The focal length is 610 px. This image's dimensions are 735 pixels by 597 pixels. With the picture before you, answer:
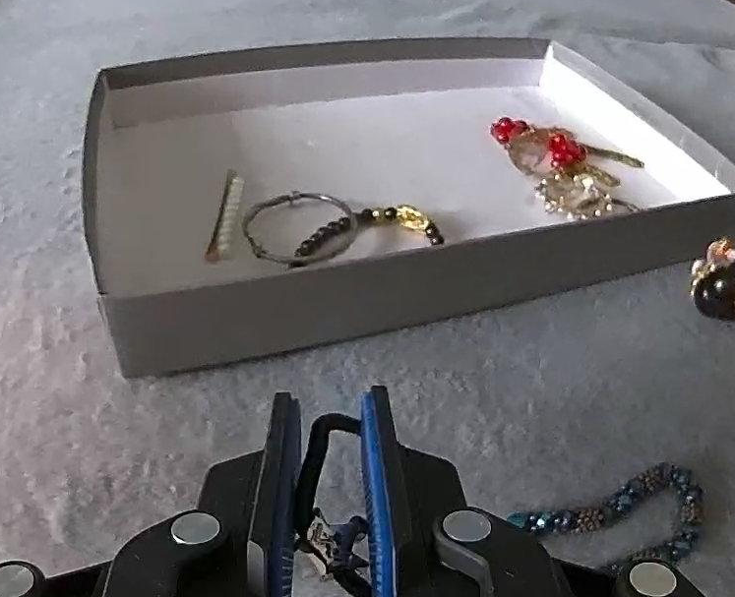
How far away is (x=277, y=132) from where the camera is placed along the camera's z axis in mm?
310

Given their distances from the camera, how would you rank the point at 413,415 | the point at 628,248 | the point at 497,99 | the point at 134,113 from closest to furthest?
the point at 413,415 < the point at 628,248 < the point at 134,113 < the point at 497,99

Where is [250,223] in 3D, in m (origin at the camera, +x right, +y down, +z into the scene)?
(-0.049, -0.031, 0.249)

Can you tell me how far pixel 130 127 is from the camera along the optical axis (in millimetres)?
304

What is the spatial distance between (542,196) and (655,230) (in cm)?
6.6

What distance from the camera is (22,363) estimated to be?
0.599 feet

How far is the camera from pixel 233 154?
0.952 feet

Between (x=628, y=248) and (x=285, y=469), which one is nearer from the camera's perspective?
(x=285, y=469)

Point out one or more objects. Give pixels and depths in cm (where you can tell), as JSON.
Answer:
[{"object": "blue beaded bracelet", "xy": [623, 507]}, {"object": "black cord bracelet", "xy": [324, 499]}, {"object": "grey tray", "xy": [137, 322], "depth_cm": 16.5}]

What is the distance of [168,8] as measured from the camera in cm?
48.9

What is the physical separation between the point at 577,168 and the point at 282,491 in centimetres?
26.9

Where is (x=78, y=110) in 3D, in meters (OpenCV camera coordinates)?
(-0.173, -0.112, 0.323)

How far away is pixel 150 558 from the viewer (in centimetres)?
7.1

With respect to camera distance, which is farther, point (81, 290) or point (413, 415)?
point (81, 290)

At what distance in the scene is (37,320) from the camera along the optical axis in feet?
0.650

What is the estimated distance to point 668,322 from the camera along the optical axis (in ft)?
0.741

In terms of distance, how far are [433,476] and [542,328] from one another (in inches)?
5.22

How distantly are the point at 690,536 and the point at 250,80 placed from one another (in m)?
0.300
